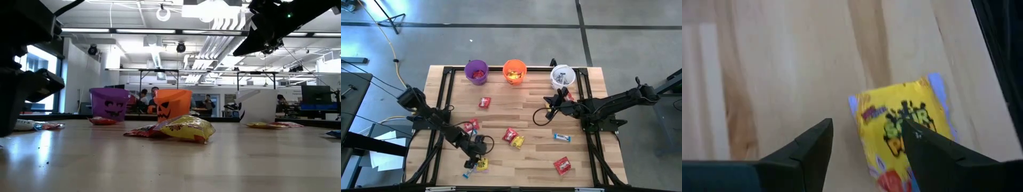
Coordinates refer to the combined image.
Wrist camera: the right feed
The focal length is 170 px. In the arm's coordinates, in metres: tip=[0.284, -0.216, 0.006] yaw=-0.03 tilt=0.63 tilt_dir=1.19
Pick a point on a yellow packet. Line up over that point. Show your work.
Yellow packet: at (891, 113)
Where the gripper would land: (863, 129)
Error right in the image ≈ 0.020 m
Error up in the image ≈ 0.011 m
Image right, in the arm's axes = (cos(yaw), sin(yaw)) = (cos(-0.03), sin(-0.03)) = (1.000, -0.030)
Image up, in the arm's axes = (-sin(yaw), cos(yaw)) = (0.030, 1.000)
Move = error right × image right + error up × image up = 0.020 × (1.000, -0.030) + 0.011 × (0.030, 1.000) = (0.020, 0.010) m
Target = tip + move = (0.284, -0.216) + (0.020, 0.010) = (0.304, -0.206) m
Distance to move = √(0.020² + 0.010²) = 0.022 m
Lined up to begin with (within 0.02 m)? 0.022 ≥ 0.02, so no
